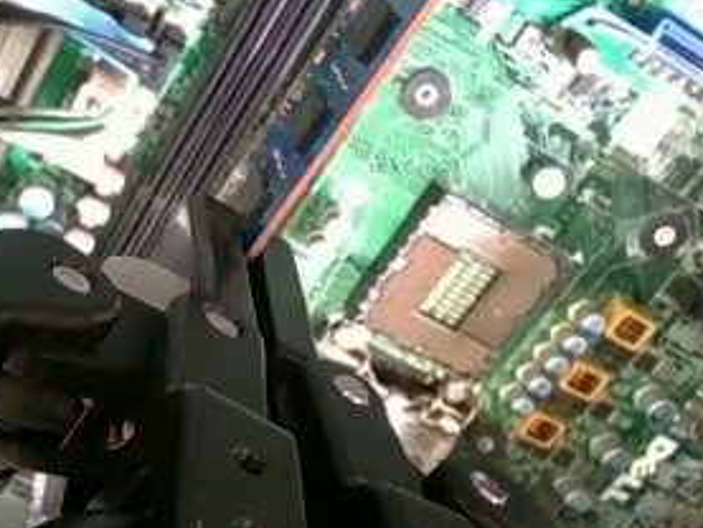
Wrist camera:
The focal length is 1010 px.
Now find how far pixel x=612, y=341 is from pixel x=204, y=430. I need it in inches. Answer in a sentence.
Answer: The vector from pixel x=204, y=430 to pixel x=612, y=341 has a length of 8.2 in.
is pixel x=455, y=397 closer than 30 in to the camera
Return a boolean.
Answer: True
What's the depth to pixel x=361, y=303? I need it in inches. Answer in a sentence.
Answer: Pixel x=361, y=303 appears at a camera distance of 10.5 in.
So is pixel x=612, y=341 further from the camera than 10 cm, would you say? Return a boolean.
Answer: True
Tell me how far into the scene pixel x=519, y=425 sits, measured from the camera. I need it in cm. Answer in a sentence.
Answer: The range from the camera to pixel x=519, y=425 is 28.7 cm.
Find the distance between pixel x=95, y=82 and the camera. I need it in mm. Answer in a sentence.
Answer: Pixel x=95, y=82 appears at a camera distance of 217 mm.
